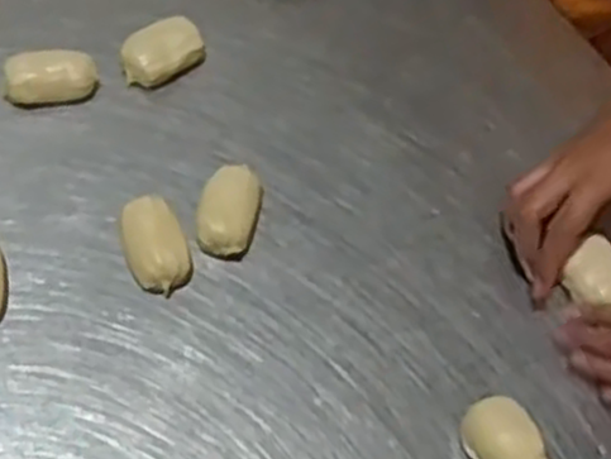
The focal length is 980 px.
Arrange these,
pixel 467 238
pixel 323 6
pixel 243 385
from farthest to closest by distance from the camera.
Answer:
pixel 323 6
pixel 467 238
pixel 243 385

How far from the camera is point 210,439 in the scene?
0.591 meters

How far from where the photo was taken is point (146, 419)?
0.591 meters

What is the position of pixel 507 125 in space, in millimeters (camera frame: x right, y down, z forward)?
(150, -77, 756)

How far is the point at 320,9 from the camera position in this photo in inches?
31.56

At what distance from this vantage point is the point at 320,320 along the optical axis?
654mm

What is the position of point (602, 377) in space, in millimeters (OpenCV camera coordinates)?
(186, 94, 633)

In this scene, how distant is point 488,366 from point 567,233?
0.101m

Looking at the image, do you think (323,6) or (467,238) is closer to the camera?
(467,238)

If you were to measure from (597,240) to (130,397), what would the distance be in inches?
13.32

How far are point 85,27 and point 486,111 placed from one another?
1.030ft

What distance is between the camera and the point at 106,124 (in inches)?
27.33

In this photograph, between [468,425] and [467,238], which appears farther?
[467,238]

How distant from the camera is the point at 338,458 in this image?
599 millimetres

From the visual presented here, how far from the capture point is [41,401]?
23.14 inches

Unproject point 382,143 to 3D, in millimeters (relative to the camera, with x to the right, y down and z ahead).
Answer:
(56, -64, 741)

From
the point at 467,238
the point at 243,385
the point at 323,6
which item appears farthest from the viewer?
the point at 323,6

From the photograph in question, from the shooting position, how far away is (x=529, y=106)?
770 mm

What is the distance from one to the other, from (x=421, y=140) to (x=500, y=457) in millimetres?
254

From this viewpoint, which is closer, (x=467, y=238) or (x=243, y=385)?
(x=243, y=385)

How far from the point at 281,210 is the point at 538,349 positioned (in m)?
0.196

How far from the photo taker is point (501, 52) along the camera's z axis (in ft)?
2.666

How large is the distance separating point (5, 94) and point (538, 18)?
0.451 meters
